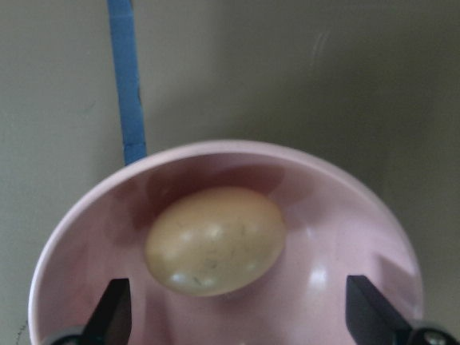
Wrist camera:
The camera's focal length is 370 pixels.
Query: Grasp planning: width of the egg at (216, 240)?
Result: Just about 2.3 inches.
